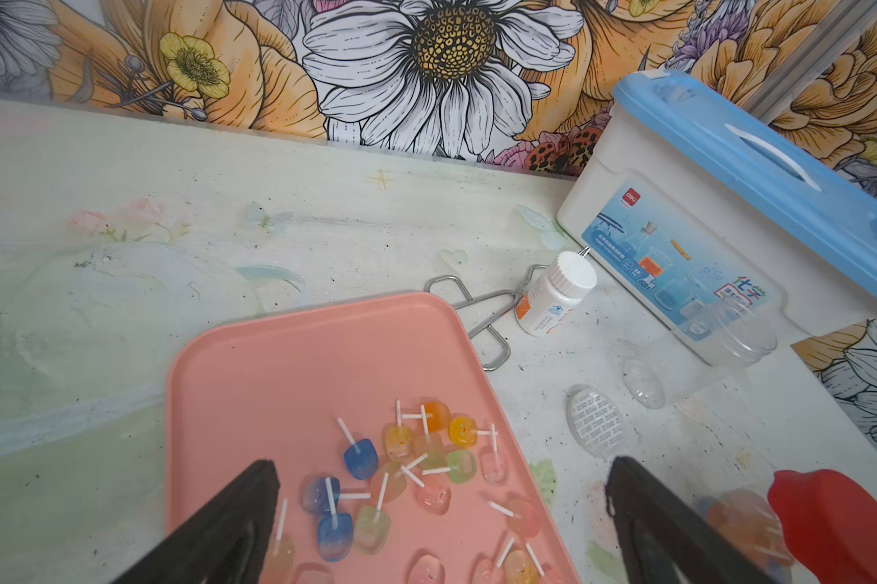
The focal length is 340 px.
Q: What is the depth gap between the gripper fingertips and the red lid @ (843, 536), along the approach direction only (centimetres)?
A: 6 centimetres or so.
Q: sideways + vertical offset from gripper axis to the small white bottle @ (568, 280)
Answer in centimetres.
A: Aligning the claw with the small white bottle @ (568, 280) in the gripper frame takes 11 centimetres to the right and 5 centimetres down.
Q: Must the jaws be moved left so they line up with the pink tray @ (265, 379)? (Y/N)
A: Y
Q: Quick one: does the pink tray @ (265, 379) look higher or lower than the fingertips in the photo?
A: In the photo, the pink tray @ (265, 379) appears higher than the fingertips.
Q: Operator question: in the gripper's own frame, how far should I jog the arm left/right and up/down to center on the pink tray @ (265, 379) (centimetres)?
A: In the gripper's own frame, pointing the fingers straight at the pink tray @ (265, 379) calls for a shift of 13 centimetres to the left and 8 centimetres down.
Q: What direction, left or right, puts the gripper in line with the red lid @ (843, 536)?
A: Pretty sure it's right.
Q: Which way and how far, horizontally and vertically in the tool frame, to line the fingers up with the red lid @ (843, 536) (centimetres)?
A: To center the red lid @ (843, 536) on the tool axis, the gripper moves 25 centimetres to the right and 14 centimetres down.
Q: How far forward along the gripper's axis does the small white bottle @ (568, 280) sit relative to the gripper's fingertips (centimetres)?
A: The small white bottle @ (568, 280) is 22 centimetres ahead.
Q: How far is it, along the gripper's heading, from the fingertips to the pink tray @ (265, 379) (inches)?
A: Roughly 5 inches.
